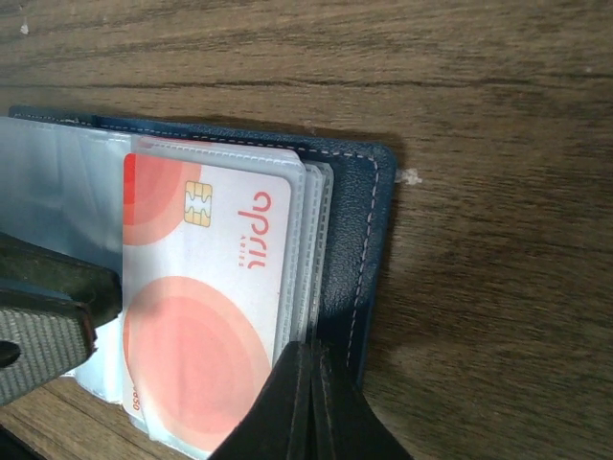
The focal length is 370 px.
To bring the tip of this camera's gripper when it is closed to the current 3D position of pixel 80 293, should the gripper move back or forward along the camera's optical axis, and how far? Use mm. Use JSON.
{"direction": "forward", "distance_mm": 22}

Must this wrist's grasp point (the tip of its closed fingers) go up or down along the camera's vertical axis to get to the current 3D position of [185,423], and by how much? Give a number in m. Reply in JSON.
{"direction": "down", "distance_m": 0.023}

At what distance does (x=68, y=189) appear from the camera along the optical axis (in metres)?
0.123

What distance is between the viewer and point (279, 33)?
9.4 centimetres

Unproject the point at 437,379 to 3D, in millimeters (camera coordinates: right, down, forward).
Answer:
(31, 35, 87)

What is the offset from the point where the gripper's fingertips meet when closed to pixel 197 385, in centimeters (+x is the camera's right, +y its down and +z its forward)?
(-3.2, 1.0, 1.1)

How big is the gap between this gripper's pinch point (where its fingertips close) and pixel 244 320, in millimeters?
20

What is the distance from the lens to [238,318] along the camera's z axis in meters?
0.096

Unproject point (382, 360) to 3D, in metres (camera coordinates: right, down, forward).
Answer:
(0.019, 0.033, 0.093)

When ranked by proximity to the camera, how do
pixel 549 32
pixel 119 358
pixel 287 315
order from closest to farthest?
pixel 549 32 < pixel 287 315 < pixel 119 358

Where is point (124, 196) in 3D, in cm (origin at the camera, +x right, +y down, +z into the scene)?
(-5.3, -1.0, 10.8)

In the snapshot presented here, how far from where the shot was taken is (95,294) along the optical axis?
0.382 feet

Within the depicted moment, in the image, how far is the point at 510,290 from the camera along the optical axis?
0.252 ft

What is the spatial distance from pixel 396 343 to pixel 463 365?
0.051ft

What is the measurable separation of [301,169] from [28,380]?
8.8cm

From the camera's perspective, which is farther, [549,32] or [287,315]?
[287,315]

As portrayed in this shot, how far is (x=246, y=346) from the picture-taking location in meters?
0.097

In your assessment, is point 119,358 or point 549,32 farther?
point 119,358

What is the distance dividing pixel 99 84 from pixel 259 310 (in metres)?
0.099

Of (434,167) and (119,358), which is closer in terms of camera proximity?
(434,167)

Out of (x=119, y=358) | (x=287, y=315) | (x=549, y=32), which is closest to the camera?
(x=549, y=32)

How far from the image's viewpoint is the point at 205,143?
0.096m

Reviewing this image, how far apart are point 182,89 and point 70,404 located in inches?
5.99

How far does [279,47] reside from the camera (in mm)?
94

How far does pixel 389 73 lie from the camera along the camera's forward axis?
8.2 cm

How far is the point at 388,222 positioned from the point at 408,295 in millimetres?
18

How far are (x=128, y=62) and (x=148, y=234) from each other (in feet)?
0.193
